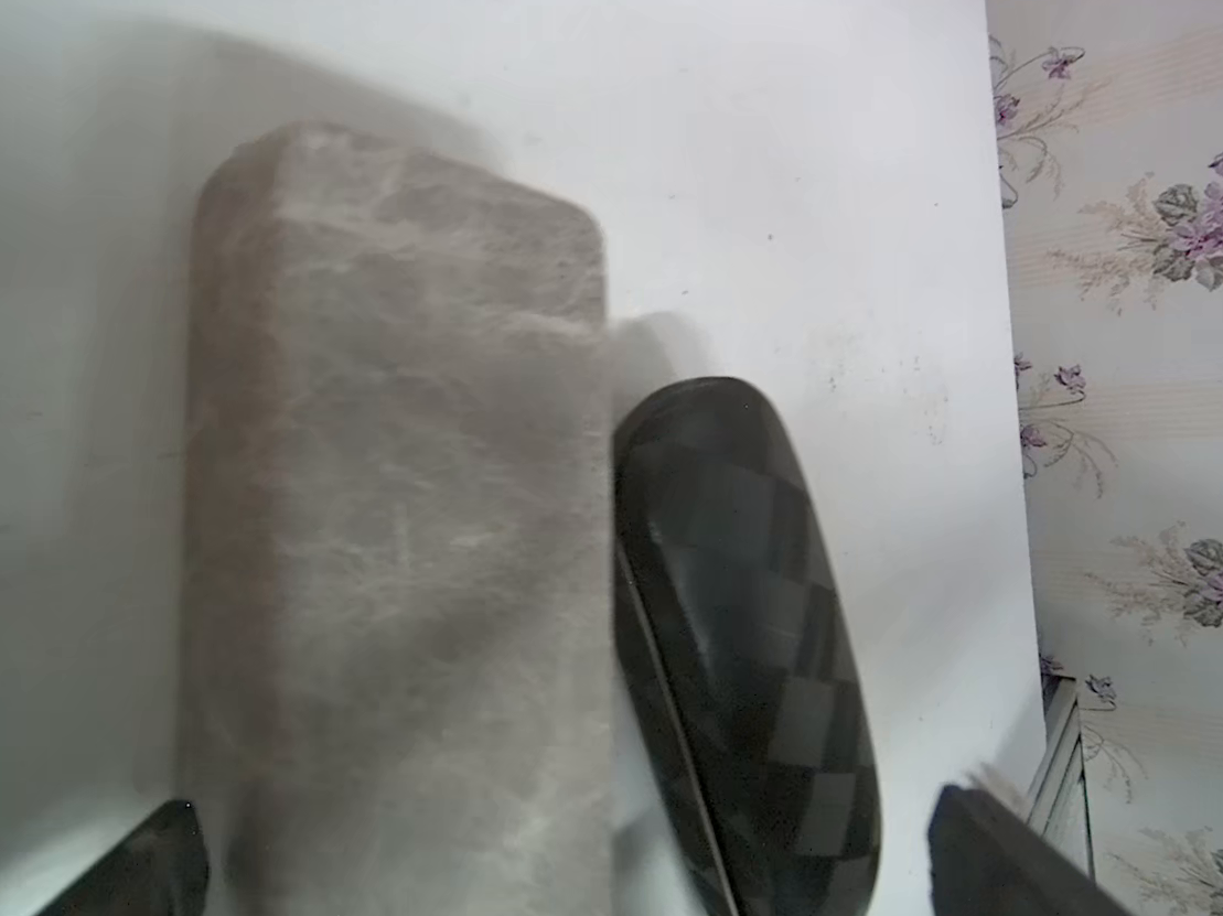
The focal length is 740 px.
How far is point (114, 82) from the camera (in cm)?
11.0
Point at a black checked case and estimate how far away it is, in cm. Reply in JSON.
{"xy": [747, 653], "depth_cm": 17.0}
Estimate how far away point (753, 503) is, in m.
0.173
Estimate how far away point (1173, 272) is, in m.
0.521
